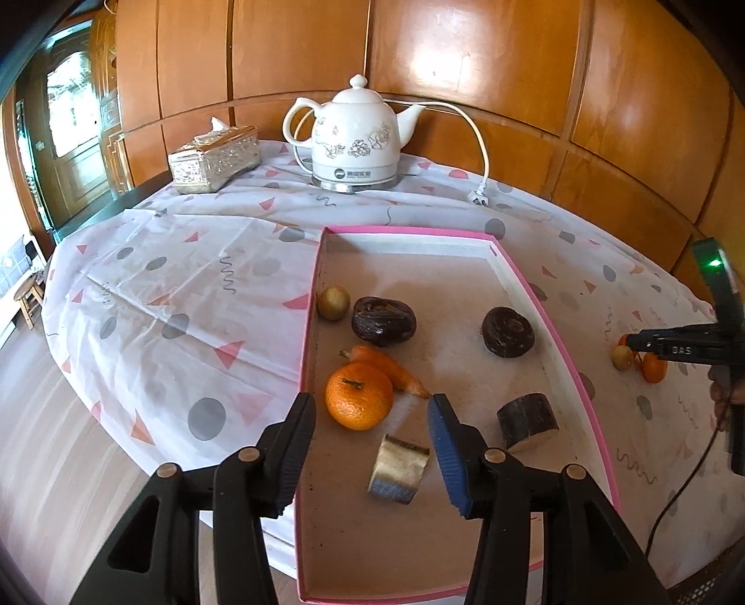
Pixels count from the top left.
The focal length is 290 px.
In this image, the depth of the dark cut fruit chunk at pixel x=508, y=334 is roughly 0.197 metres.
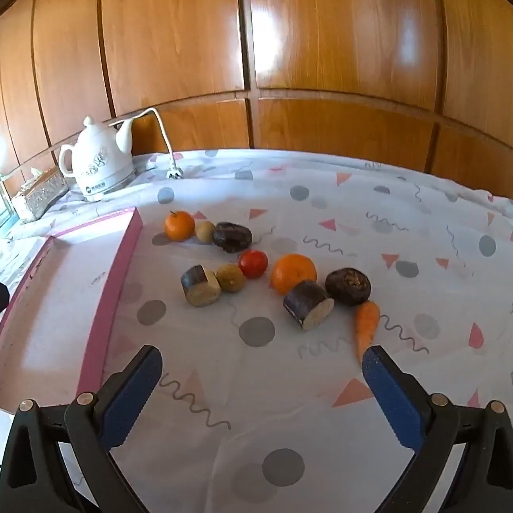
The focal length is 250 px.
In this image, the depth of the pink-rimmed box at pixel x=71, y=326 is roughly 0.178 metres.
